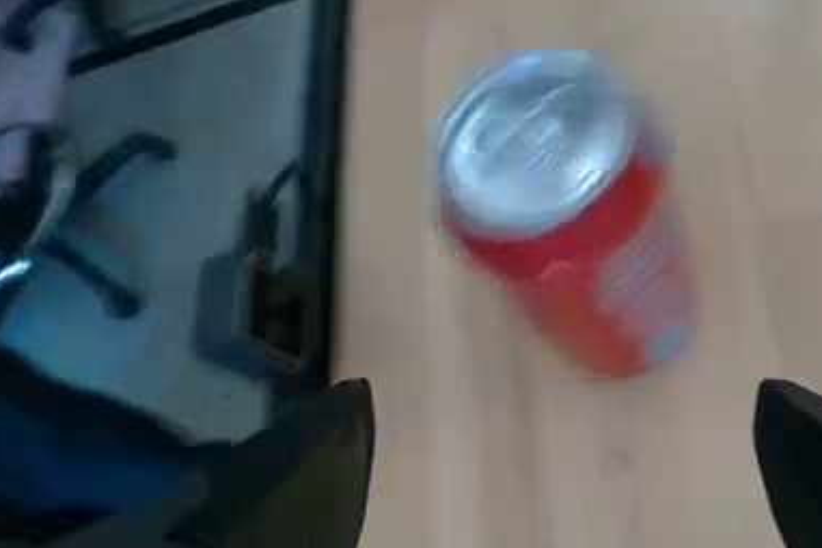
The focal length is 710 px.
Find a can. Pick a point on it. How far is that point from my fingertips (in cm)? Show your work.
Where the fingertips would meet: pixel (576, 421), depth ≈ 10.9 cm
Can: pixel (557, 210), depth ≈ 17.4 cm
Ahead = object depth − fingertip depth = 17.4 − 10.9 = 6.5 cm
Right of the fingertips ≈ 0.2 cm
Down from the fingertips ≈ -4.1 cm
Straight-line distance = √(ahead² + right² + down²) = √(6.5² + 0.2² + (-4.1)²) = 7.7 cm
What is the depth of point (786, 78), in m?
0.306
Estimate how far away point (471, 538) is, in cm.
27.7
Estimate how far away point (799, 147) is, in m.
0.292
